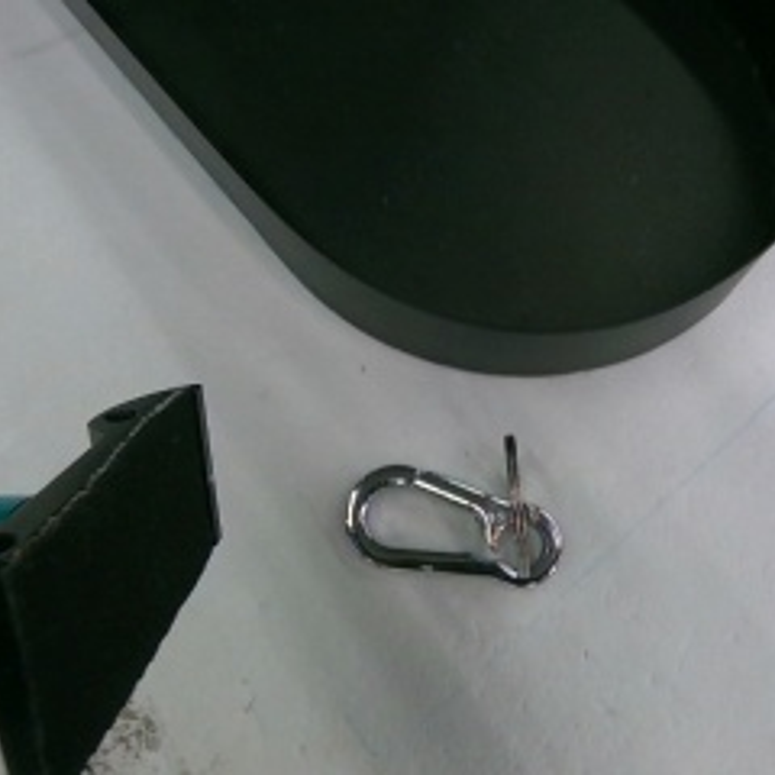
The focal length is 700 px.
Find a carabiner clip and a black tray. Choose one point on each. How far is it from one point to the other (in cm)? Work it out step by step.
Carabiner clip: pixel (511, 518), depth ≈ 15.7 cm
Black tray: pixel (521, 169), depth ≈ 18.9 cm
Offset in the image plane ≈ 8.8 cm
Depth offset = 18.9 - 15.7 = 3.2 cm
Distance = sqrt(offset in the image plane^2 + depth offset^2) = sqrt(8.8^2 + 3.2^2) = 9.4 cm
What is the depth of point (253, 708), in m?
0.146
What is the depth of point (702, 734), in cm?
14.9
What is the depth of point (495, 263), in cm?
18.0
